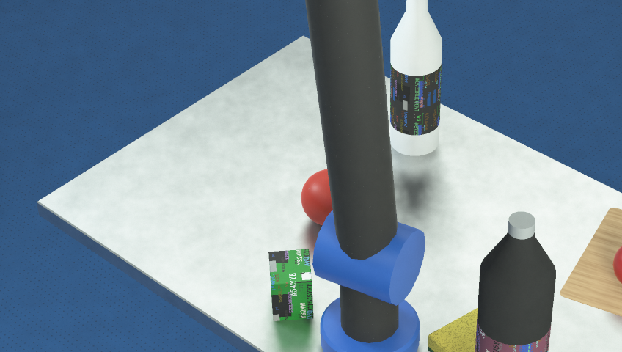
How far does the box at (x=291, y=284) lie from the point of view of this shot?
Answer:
I'd estimate 1.94 m.
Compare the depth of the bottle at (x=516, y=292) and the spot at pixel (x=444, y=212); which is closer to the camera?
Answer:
The bottle at (x=516, y=292) is nearer the lens.
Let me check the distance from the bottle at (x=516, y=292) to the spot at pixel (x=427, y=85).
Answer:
Roughly 0.57 m.
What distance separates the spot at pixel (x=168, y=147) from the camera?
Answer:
I'd say 2.28 m.
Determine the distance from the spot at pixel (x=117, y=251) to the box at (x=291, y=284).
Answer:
0.30 m or so.
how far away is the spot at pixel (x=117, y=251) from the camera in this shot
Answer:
2.10 m, roughly.
